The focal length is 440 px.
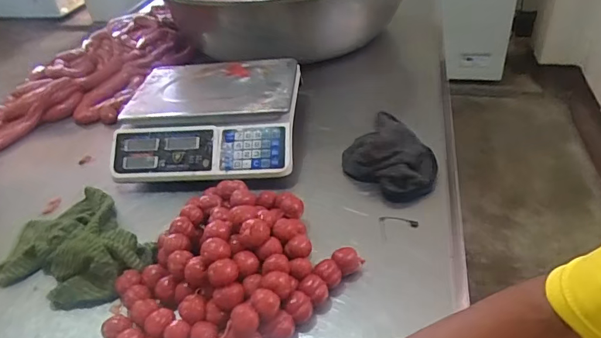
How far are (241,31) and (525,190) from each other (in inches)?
56.14

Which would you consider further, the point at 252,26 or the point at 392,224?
the point at 252,26

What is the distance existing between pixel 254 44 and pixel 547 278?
3.162 ft

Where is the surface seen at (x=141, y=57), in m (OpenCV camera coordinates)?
(-0.411, -0.289, 1.148)

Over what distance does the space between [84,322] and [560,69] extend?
2.572m

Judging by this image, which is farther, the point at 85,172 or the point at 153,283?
the point at 85,172

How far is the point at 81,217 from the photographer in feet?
2.351

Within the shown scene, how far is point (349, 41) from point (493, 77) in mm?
1438

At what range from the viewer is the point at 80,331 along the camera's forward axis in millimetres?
577

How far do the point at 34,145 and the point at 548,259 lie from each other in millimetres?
1690

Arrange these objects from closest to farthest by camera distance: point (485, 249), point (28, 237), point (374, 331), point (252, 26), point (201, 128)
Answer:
point (374, 331), point (28, 237), point (201, 128), point (252, 26), point (485, 249)

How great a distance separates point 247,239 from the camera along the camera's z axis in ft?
1.889

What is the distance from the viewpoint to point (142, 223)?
743mm

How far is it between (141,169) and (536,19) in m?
2.489

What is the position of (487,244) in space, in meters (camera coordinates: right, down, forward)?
(0.708, 0.285, 1.679)

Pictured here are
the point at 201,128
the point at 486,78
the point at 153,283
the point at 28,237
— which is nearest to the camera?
the point at 153,283

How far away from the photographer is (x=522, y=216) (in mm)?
1802

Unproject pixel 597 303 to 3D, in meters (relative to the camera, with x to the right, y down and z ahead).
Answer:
(0.195, 0.089, 0.291)

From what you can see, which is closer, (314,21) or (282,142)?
(282,142)

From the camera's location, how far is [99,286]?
0.610 metres

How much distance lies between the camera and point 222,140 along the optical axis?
0.778 m

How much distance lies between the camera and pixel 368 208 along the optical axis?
0.710 m

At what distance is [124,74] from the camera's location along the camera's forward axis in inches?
43.82
